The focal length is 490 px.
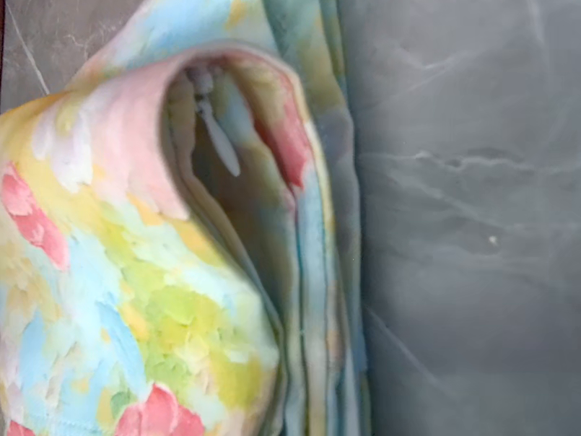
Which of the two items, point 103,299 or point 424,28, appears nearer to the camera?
point 424,28

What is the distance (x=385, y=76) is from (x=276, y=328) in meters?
0.062

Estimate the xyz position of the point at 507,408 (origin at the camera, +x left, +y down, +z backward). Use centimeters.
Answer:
(-4.2, 3.4, -9.2)

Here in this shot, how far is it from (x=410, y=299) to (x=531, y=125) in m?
0.042

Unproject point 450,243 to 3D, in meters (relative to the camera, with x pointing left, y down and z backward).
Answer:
(-0.034, 0.005, -0.103)

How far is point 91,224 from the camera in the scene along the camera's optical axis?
134 millimetres

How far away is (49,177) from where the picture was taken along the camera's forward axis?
13.7cm

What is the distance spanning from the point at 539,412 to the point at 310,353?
46 mm

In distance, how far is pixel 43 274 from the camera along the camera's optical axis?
0.556ft

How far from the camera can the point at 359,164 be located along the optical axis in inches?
4.79

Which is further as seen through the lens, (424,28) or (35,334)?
(35,334)

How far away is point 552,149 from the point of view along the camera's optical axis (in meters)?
0.089

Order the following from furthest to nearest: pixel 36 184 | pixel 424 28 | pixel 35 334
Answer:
pixel 35 334 > pixel 36 184 > pixel 424 28

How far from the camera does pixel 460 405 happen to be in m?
0.099

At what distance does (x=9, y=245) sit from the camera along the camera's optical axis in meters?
0.175

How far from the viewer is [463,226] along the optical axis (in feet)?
0.330

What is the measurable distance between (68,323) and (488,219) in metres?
0.139
